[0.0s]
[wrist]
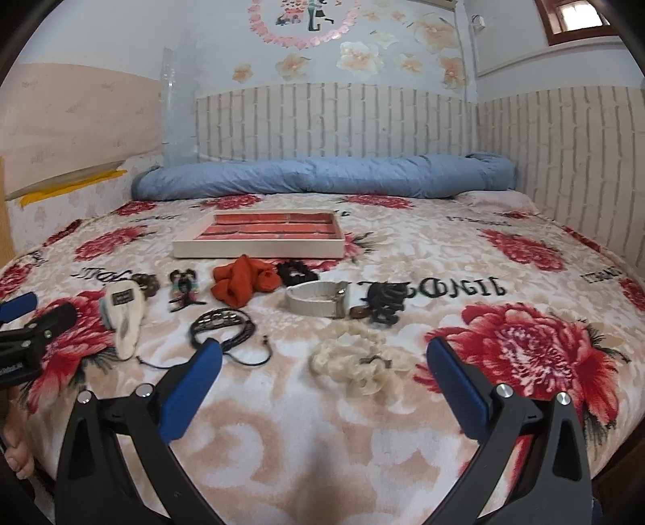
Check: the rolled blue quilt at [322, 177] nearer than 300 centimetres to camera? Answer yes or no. yes
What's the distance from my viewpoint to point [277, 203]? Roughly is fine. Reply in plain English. Roughly 87 centimetres.
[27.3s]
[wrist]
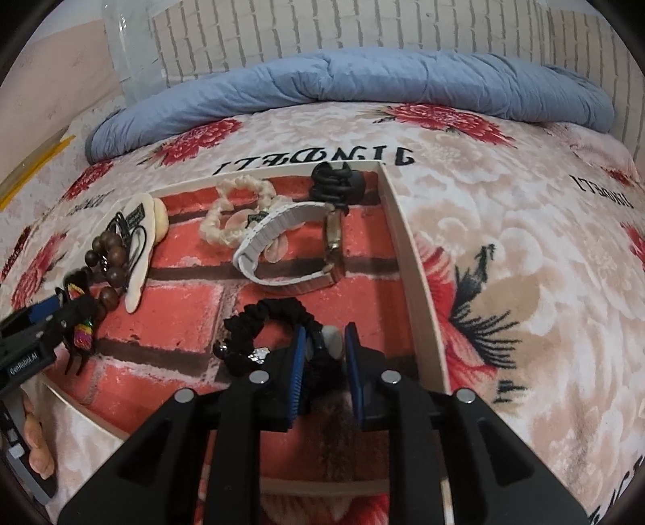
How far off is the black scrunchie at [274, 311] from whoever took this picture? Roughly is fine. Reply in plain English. 14 centimetres, roughly.
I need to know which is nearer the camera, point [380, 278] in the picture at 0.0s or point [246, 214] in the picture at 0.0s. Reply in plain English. Point [380, 278] in the picture at 0.0s sits closer.
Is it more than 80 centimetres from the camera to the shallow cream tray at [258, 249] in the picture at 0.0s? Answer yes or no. no
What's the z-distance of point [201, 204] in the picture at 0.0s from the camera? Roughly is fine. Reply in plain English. Roughly 93 centimetres from the viewpoint.
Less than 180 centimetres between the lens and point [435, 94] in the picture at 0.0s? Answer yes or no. yes
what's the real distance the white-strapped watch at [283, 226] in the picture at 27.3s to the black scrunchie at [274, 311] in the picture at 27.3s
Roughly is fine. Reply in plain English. Roughly 7 centimetres.
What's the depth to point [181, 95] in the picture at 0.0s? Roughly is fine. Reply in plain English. Roughly 117 centimetres from the viewpoint.
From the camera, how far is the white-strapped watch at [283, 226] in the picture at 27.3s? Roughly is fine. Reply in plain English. I'd estimate 18 centimetres.
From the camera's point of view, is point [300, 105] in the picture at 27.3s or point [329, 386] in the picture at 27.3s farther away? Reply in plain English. I'd go with point [300, 105] in the picture at 27.3s.
